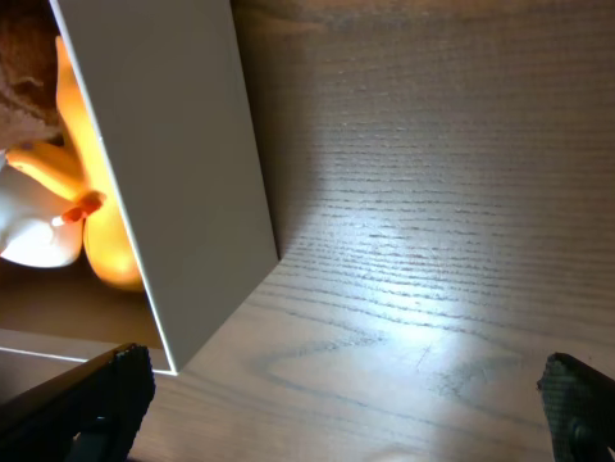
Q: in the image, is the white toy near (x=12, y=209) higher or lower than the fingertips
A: Higher.
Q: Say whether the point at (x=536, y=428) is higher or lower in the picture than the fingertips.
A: Lower.
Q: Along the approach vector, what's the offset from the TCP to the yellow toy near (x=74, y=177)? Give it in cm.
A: About 11.6 cm.
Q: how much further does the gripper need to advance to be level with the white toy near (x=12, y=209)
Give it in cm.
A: About 10.6 cm.
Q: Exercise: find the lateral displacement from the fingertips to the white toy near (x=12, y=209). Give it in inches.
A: Left by 6.1 in.
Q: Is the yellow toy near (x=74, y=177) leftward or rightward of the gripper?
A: Left.
